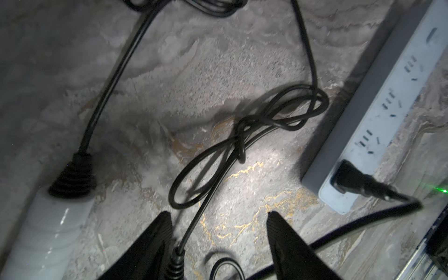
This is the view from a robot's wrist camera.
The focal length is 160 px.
[request] How do I get my jaws over to the power strip? Need all three directions.
A. left: 0.150 meters, up: 0.035 meters, forward: 0.081 meters
B. right: 0.150 meters, up: 0.035 meters, forward: 0.081 meters
C. right: 0.150 meters, down: 0.035 meters, forward: 0.081 meters
D. left: 0.150 meters, down: 0.035 meters, forward: 0.081 meters
[reply] B.
[request] How far are the tips of the gripper jaws from the plug near [349, 180]?
A. 0.056 meters
B. 0.122 meters
C. 0.038 meters
D. 0.083 meters
[reply] B.
